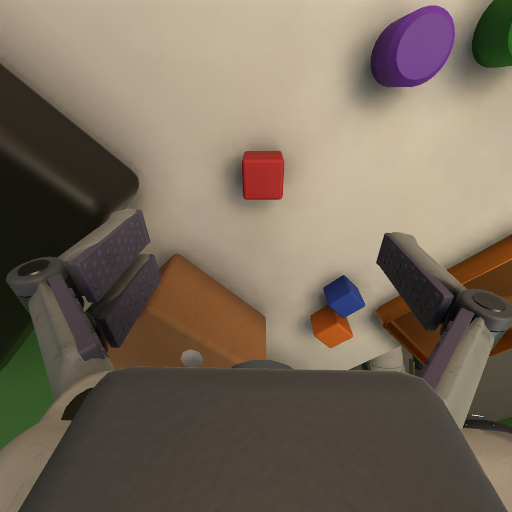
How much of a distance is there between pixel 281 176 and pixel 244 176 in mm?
30

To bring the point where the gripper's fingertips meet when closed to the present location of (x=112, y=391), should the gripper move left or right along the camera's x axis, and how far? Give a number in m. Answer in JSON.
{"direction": "left", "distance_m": 0.017}

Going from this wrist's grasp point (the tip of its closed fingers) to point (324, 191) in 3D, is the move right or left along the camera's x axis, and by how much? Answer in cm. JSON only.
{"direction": "right", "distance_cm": 6.2}

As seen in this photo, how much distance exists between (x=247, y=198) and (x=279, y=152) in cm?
4.8

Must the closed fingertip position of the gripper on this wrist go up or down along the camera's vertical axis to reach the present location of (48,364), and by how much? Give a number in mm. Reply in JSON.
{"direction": "down", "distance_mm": 29}

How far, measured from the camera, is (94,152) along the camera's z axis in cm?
19.8

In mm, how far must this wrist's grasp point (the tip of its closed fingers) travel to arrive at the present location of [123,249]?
67

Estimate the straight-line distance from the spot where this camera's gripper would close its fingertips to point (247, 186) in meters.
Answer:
0.09

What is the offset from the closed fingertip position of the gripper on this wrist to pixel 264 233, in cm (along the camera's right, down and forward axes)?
(0.5, -2.0, 13.6)

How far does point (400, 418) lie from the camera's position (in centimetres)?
1.9

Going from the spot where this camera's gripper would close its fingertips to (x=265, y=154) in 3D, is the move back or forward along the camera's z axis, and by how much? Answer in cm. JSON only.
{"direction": "forward", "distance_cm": 7.4}

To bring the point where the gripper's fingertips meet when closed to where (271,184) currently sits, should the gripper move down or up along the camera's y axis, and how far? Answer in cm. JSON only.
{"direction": "up", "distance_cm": 5.4}

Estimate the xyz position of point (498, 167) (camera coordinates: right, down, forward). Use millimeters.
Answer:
(221, -80, 226)

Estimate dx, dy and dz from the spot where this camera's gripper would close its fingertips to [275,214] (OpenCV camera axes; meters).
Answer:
(0.016, -0.038, 0.123)

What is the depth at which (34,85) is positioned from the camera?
0.20 m

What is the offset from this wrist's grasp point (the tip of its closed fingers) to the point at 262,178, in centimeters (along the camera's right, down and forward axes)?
(0.1, -5.8, 6.9)

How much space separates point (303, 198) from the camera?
24.6 cm

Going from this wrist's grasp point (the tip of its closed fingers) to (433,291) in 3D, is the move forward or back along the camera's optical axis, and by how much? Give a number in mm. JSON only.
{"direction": "back", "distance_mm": 42}

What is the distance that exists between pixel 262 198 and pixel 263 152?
0.131 ft

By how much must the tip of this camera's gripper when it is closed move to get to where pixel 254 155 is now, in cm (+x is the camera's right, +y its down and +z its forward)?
(-0.6, -7.8, 7.2)
